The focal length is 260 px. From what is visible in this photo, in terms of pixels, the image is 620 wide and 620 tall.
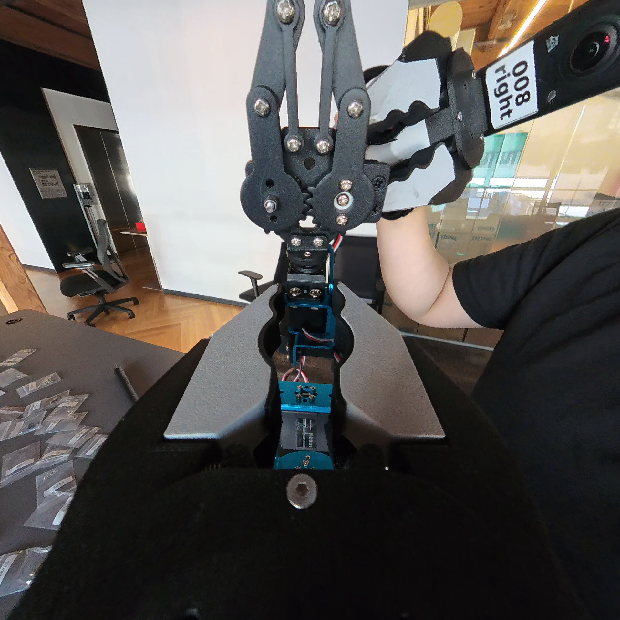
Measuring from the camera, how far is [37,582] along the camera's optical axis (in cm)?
4.3

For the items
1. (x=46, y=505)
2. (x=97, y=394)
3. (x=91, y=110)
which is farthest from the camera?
(x=91, y=110)

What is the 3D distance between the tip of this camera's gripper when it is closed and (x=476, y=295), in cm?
27.5

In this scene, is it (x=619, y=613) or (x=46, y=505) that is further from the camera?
(x=46, y=505)

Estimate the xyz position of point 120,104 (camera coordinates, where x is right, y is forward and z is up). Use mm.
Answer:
(-1893, 2596, 2054)

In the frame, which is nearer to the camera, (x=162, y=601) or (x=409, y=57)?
(x=162, y=601)

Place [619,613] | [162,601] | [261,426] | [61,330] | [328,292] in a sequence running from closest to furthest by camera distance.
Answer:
[162,601], [261,426], [328,292], [619,613], [61,330]

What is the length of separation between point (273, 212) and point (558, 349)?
0.35 metres

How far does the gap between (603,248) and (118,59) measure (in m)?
3.73

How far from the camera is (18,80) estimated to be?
3591mm

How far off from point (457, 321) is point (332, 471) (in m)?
0.37

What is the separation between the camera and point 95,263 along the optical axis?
452.8 centimetres

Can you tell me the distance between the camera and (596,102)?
5.198ft

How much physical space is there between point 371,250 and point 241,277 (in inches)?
62.63

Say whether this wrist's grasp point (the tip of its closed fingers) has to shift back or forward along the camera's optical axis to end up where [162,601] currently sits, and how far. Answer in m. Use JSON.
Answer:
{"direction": "back", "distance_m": 0.114}

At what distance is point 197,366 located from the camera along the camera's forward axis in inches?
3.27

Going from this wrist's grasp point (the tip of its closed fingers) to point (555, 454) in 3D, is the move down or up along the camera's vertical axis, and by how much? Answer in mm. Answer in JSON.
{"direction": "down", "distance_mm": 167}

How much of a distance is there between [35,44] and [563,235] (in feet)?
20.96

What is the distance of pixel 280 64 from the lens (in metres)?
0.08

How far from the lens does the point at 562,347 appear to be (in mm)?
282

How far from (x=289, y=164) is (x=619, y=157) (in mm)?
2685

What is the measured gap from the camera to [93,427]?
445 millimetres

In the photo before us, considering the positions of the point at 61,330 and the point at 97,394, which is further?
the point at 61,330

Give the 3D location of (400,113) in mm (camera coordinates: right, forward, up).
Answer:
(48, 138, 104)

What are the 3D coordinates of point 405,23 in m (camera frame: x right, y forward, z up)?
(0.622, 1.691, 1.861)

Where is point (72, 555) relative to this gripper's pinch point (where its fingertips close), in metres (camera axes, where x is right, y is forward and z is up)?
(-0.041, -0.107, -0.057)

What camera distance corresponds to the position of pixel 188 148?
100.06 inches
